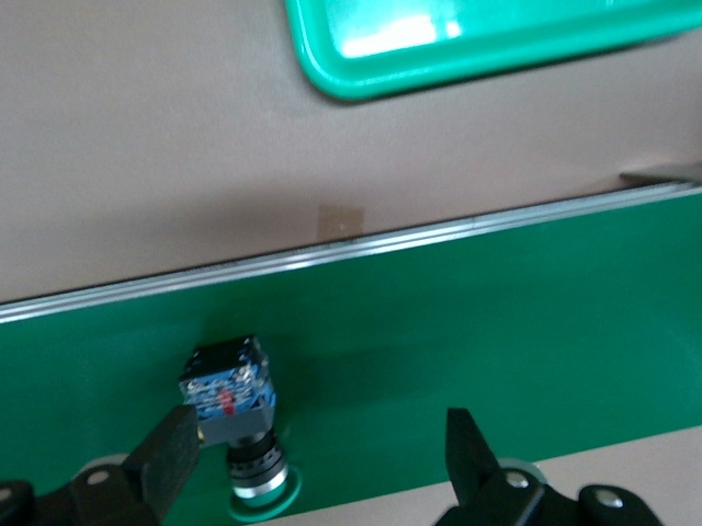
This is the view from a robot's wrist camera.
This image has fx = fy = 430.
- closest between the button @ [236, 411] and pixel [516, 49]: the button @ [236, 411]
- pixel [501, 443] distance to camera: 9.7 inches
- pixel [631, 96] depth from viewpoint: 10.5 inches
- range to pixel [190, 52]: 9.3 inches
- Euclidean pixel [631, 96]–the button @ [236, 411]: 11.7 inches
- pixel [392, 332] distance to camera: 8.7 inches
